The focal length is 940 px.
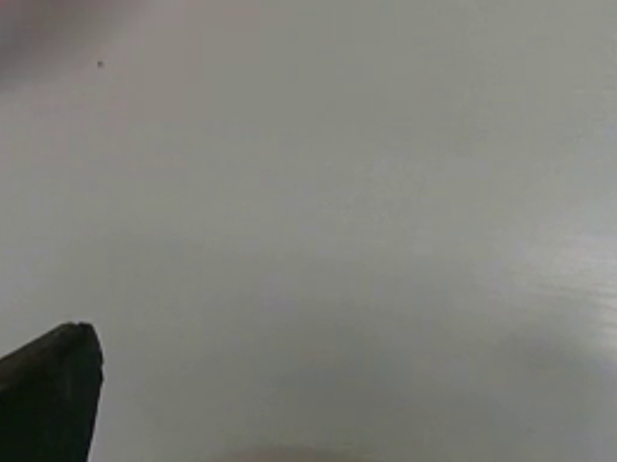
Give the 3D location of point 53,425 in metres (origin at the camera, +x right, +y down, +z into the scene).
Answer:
(-0.035, 0.027, 0.132)

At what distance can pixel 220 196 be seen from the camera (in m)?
0.397

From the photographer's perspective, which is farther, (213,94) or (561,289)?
(213,94)

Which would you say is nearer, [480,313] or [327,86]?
[480,313]

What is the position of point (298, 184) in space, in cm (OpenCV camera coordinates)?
(-0.3, -1.9, 38.9)

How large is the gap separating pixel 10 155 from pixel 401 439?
21.1cm

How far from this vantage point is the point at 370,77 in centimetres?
38.6

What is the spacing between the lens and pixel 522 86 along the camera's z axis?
0.369 m

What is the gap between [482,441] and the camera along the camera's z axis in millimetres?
358

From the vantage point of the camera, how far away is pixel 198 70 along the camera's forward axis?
406 mm

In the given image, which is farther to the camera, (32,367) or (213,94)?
(213,94)

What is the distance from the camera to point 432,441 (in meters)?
0.363

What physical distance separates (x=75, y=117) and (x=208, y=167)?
6.7 centimetres

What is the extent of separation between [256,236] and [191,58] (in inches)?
3.29

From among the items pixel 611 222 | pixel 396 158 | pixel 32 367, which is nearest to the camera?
pixel 32 367

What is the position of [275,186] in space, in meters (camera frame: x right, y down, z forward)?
(-0.013, -0.019, 0.391)

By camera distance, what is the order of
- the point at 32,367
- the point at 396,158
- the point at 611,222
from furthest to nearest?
1. the point at 396,158
2. the point at 611,222
3. the point at 32,367

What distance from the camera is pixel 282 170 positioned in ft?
1.284

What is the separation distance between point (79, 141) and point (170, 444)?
0.445 feet

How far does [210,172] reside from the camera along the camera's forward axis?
40.0cm

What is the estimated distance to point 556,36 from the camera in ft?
1.205

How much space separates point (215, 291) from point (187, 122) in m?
0.073

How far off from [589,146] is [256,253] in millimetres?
141
